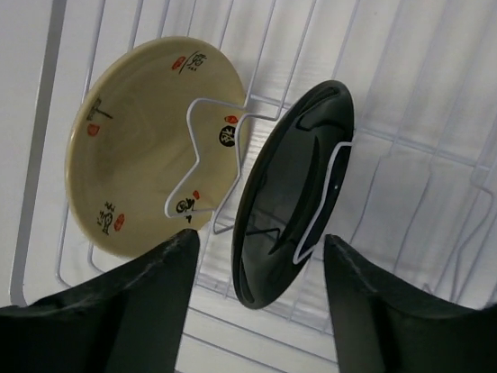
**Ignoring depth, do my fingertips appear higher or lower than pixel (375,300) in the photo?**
Higher

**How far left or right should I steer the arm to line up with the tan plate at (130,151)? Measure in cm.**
8.4 centimeters left

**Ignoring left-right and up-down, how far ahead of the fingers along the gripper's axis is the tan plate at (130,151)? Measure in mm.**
Roughly 79 millimeters

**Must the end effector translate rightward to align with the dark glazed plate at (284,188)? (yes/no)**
Yes

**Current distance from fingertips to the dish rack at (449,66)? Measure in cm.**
Roughly 21.4 centimeters

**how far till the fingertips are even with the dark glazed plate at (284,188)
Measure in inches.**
Roughly 1.6 inches

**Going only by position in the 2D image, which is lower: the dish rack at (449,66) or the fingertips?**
The fingertips

